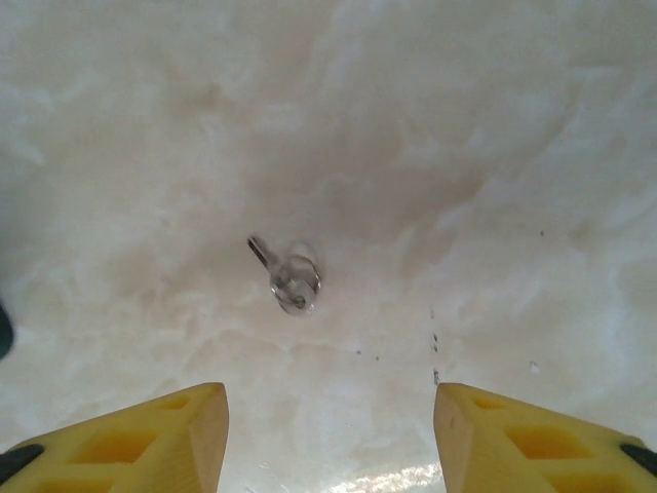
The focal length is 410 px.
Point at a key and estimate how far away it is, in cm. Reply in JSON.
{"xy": [293, 275], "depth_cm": 17.2}
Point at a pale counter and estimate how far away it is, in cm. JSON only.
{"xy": [513, 154], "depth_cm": 16.6}
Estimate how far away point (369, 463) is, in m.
0.17
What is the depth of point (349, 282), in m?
0.17
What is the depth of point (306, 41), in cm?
17.3
